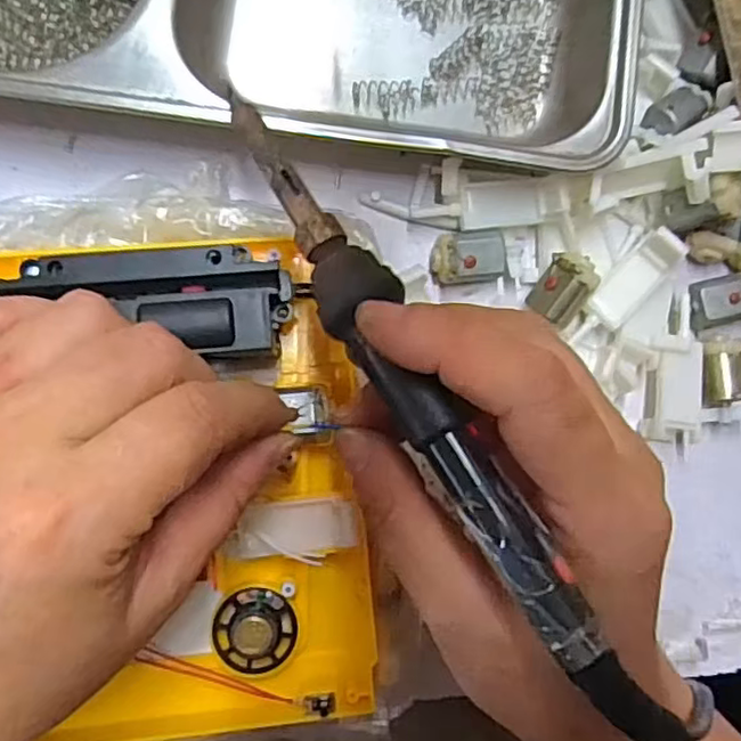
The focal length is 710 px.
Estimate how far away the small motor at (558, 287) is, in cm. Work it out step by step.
Edges: (585, 257), (544, 318)
Real size ≈ 2.8 cm
Apparent size = sqrt((585 - 544)^2 + (318 - 257)^2) = 73 px
Distance from the camera = focal length * real size / apparent size = 710 * 2.8 / 73 = 27.2 cm
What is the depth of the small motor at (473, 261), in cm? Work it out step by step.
Edges: (429, 259), (507, 259)
Real size ≈ 3.1 cm
Apparent size = 507 - 429 = 78 px
Distance from the camera = focal length * real size / apparent size = 710 * 3.1 / 78 = 28.2 cm
